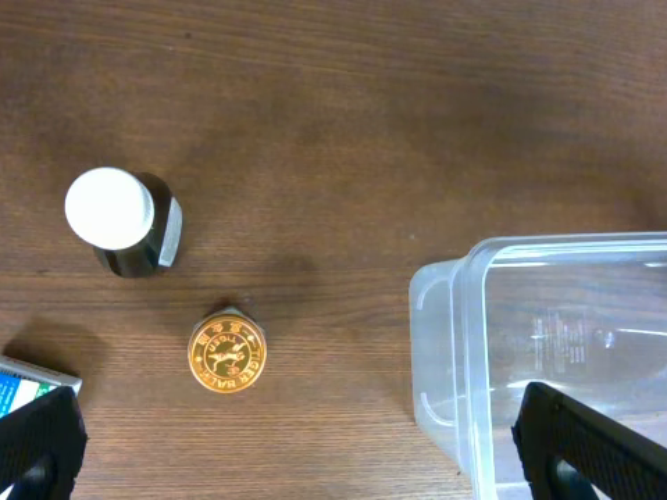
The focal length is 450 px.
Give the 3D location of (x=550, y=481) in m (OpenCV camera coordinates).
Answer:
(0.040, 0.043, 0.086)

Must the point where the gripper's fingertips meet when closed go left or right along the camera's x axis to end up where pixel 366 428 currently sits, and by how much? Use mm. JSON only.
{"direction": "right", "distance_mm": 28}

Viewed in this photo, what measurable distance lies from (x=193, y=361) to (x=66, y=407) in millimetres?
141

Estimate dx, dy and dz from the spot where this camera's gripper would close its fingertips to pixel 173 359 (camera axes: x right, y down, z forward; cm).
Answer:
(-9.1, 3.2, 17.3)

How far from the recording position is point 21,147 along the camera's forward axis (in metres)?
0.257

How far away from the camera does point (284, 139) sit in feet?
0.965

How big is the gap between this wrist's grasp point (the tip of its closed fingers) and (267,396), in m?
0.197

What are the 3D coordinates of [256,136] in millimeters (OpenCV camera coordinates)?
(-50, -73, 290)

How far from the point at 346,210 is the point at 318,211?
19 mm

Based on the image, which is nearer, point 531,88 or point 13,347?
point 13,347

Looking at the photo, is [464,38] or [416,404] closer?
[416,404]

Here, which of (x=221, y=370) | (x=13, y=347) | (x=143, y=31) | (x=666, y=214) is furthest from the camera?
(x=666, y=214)

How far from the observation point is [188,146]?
11.02 inches

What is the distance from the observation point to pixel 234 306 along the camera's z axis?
0.279 metres

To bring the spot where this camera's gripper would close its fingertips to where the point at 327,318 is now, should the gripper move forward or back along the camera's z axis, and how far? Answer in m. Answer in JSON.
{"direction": "forward", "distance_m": 0.197}

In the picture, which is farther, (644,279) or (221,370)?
(644,279)

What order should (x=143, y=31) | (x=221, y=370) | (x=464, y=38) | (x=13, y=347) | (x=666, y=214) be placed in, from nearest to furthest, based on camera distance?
(x=221, y=370)
(x=13, y=347)
(x=143, y=31)
(x=464, y=38)
(x=666, y=214)

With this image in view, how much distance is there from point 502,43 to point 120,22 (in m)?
0.265

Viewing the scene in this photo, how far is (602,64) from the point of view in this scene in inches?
13.99

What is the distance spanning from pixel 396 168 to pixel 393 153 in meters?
0.011

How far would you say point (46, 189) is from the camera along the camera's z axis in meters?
0.259

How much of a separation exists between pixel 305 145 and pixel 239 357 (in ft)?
0.476

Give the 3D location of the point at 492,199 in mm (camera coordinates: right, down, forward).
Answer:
(111, -36, 325)

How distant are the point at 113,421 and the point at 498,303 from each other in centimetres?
26.0

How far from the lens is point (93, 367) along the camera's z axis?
0.257 metres

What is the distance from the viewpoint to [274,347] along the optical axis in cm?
28.3

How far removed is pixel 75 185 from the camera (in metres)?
0.160
